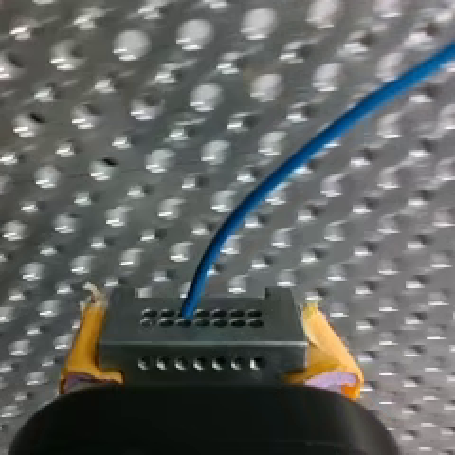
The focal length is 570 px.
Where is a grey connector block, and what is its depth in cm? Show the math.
Location: (237, 345)
Opposite edges: (101, 336), (304, 336)
Span in the image = 304 - 101 = 203 px
Actual span ≈ 4.0 cm
Distance = focal length · actual span / span in the image = 570 · 4.0 / 203 = 11.2 cm
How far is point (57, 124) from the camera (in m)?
0.192
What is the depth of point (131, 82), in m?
0.184
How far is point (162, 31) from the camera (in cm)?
17.5
